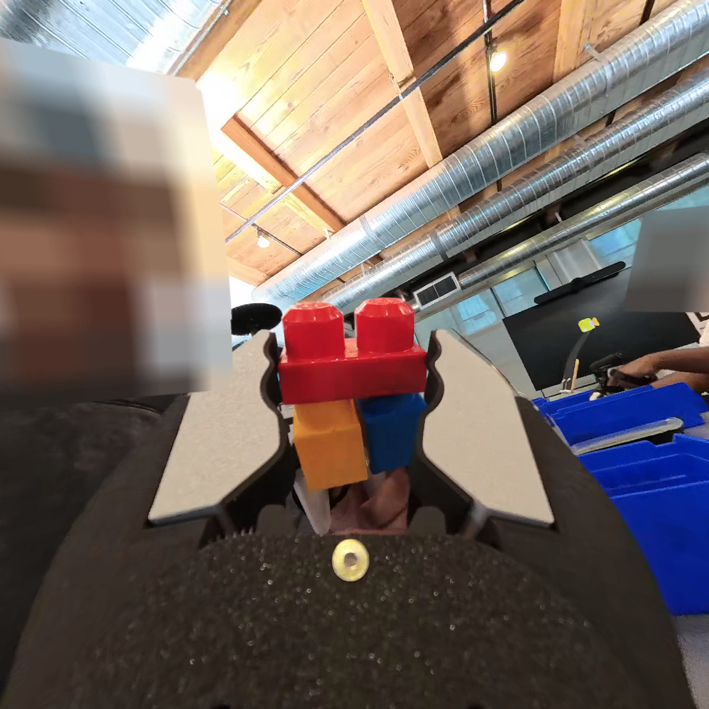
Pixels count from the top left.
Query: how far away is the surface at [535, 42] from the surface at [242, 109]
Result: 2.39 m
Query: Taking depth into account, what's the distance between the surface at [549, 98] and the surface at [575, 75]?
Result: 0.21 m
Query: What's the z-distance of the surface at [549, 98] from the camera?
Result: 2.31 m
